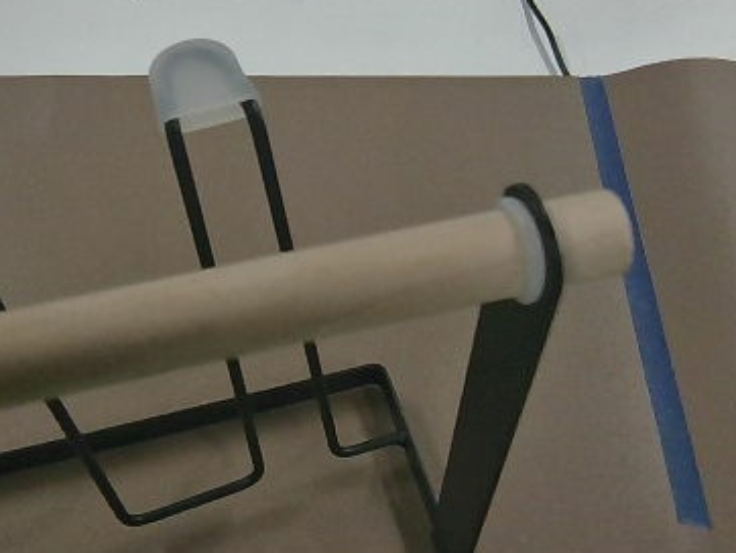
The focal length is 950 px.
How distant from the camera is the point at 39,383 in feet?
0.44

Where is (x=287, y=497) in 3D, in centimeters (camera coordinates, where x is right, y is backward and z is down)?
(-2.6, -30.6, 7.0)

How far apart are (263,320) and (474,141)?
266 mm

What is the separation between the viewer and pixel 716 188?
381 millimetres

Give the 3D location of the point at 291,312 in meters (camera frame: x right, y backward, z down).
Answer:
(-0.011, -0.141, 0.005)

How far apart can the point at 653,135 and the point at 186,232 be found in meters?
0.20

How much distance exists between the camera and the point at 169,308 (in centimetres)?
13.7

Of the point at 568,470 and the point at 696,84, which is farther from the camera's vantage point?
the point at 696,84

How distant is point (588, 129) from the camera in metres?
0.40

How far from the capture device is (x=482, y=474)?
219mm

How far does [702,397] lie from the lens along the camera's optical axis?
33.3 cm

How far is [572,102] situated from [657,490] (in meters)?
0.17

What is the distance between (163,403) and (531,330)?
19.2 cm

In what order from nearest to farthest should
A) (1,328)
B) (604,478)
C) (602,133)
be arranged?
(1,328)
(604,478)
(602,133)

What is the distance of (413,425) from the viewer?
322 millimetres

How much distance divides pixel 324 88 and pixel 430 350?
5.22 inches

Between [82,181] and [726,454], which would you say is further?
[82,181]

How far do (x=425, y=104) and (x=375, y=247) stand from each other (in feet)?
0.88

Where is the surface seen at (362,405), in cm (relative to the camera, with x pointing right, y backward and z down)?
(-0.2, -32.2, 4.3)

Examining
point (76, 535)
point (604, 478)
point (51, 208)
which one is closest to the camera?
point (76, 535)

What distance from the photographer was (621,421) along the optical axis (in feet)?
1.07

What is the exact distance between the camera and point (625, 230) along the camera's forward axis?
5.84 inches

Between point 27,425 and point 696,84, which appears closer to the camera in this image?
point 27,425
